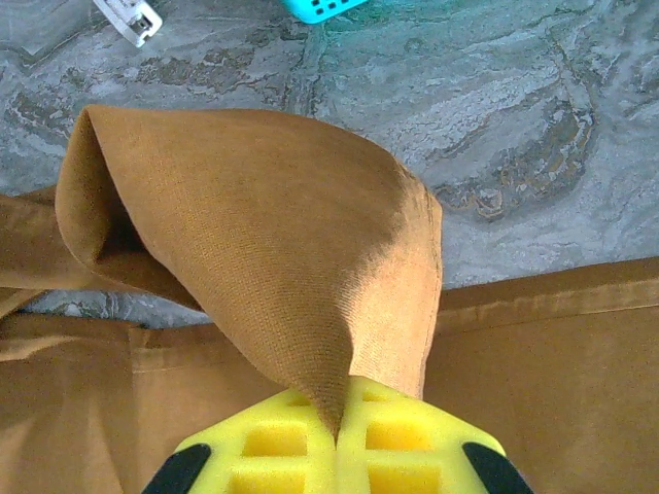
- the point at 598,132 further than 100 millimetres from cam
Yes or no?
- Yes
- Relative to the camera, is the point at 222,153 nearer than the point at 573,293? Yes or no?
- Yes
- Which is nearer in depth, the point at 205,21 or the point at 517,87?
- The point at 517,87
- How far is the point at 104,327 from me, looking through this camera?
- Approx. 349 millimetres
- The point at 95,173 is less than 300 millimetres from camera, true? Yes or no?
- Yes
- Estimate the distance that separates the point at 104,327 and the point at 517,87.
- Approx. 385 millimetres
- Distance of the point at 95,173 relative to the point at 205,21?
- Approx. 298 millimetres
